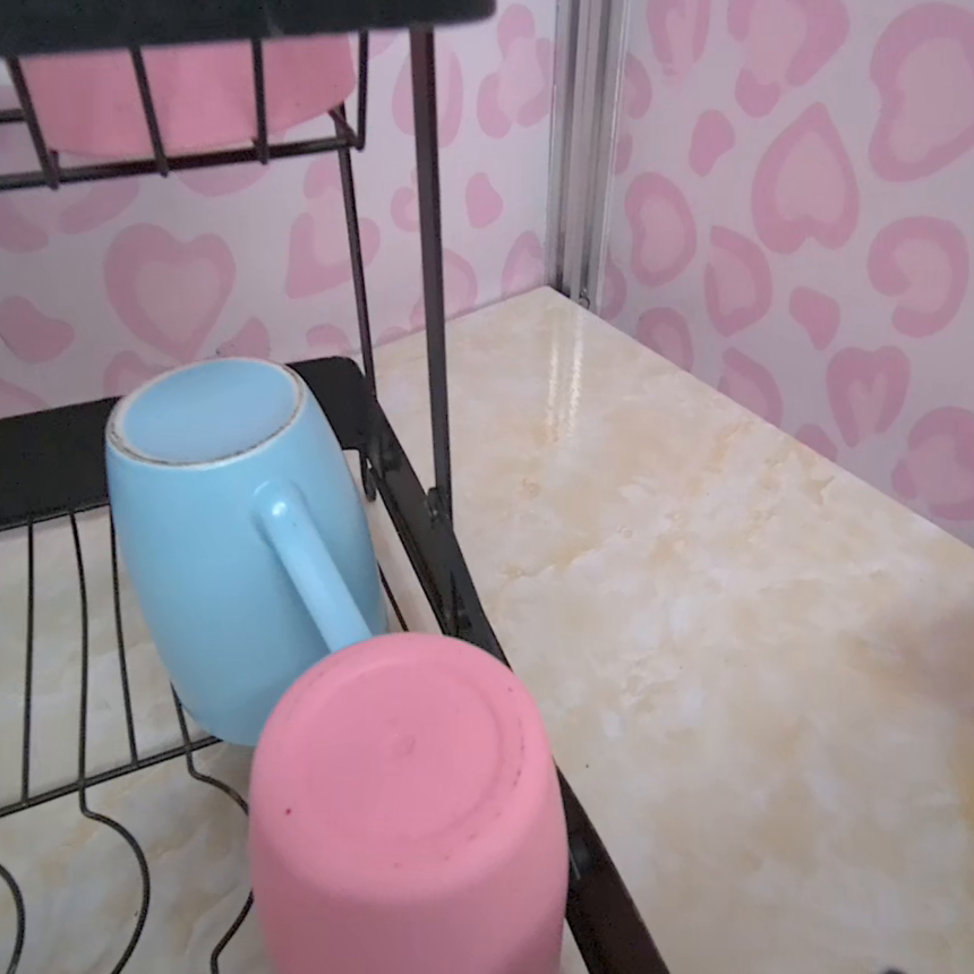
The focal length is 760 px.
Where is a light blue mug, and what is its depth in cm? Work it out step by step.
Pixel: (235, 498)
Opposite edges: (135, 589), (359, 497)
Apparent size = sqrt((359 - 135)^2 + (589 - 497)^2) = 242 px
Real size ≈ 7.2 cm
Depth = focal length * real size / apparent size = 760 * 7.2 / 242 = 22.6 cm
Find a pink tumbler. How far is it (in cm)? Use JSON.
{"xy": [409, 857], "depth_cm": 13.6}
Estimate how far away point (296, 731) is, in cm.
15.2
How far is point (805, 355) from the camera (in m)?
0.494
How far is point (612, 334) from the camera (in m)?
0.523
